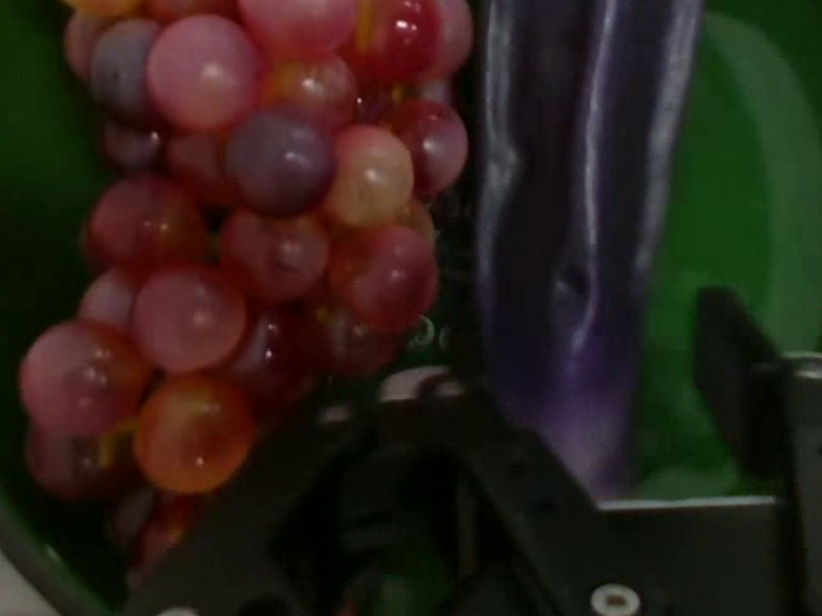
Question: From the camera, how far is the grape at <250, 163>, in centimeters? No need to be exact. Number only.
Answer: 17

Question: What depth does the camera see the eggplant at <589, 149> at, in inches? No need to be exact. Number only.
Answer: 7

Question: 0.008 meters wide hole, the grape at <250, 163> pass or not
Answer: no

